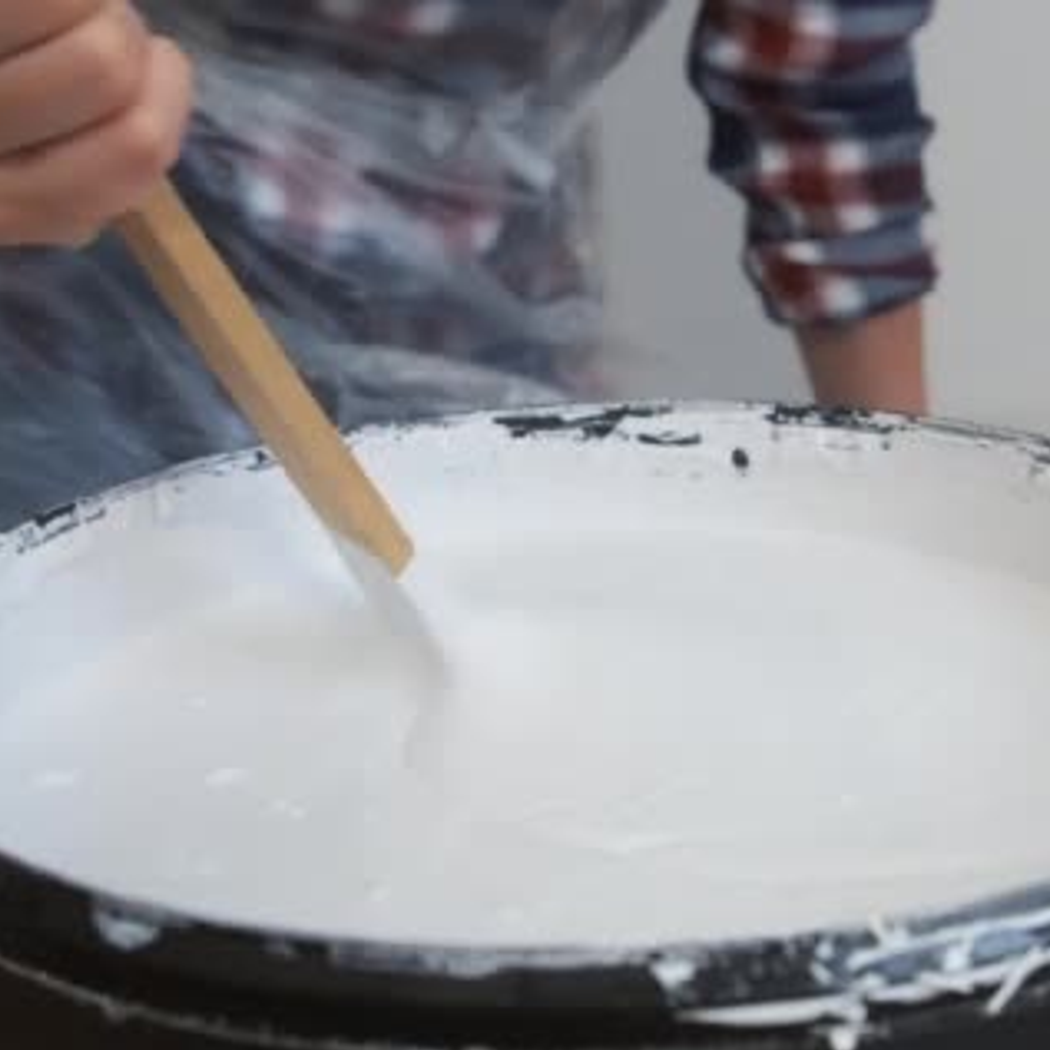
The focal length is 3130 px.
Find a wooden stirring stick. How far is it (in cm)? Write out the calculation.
Location: (260, 375)
Opposite edges: (140, 207), (399, 574)
Apparent size = √((399 - 140)² + (574 - 207)²) = 449 px
Actual size ≈ 9.5 cm
Depth = focal length × actual size / apparent size = 3130 × 9.5 / 449 = 66.2 cm
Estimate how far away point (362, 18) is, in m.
0.90
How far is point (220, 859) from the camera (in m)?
0.61
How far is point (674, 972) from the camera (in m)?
0.51
